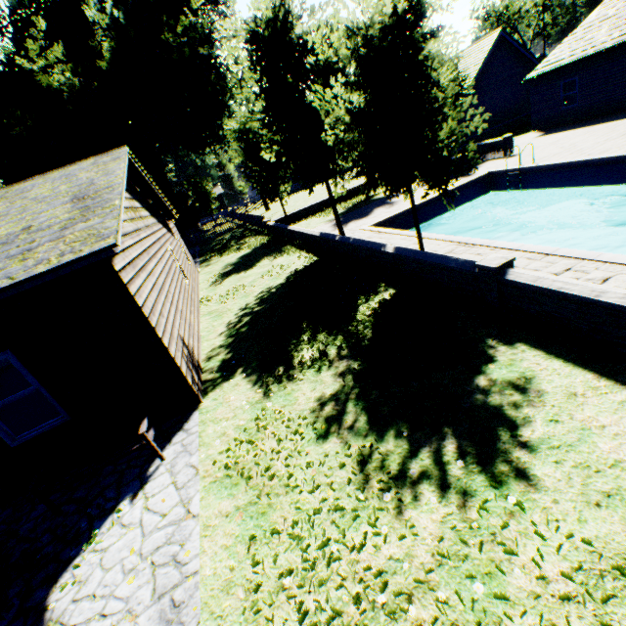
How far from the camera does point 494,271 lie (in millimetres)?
5391

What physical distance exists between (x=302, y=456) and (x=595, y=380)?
393cm

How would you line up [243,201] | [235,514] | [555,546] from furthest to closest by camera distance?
[243,201], [235,514], [555,546]

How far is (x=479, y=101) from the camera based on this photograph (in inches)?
1114

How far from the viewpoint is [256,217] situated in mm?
27156

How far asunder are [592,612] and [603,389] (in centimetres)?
244

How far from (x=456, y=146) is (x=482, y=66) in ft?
93.7

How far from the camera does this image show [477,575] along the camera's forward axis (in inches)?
107

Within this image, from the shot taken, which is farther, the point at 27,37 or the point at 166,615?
the point at 27,37

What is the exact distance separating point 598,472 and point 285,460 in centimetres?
354

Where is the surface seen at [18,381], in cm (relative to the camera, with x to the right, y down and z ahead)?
(-1174, 275, 1246)

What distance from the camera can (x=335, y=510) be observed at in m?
3.61

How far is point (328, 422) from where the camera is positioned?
4.88m

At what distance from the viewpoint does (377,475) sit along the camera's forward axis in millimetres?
3824

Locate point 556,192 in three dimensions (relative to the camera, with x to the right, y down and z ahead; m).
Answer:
(10.71, -5.32, 13.79)

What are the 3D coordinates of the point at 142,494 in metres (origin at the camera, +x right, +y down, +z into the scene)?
(-2.67, 2.84, 4.89)

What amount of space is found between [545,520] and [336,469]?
2.20 metres

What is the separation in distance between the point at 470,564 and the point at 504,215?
18.0 metres

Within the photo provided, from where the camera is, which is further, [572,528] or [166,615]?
[166,615]

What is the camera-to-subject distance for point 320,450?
4457 millimetres

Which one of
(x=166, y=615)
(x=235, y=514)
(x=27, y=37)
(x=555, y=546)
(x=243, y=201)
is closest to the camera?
(x=555, y=546)

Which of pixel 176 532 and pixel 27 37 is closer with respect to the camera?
pixel 176 532

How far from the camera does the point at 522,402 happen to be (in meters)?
4.02
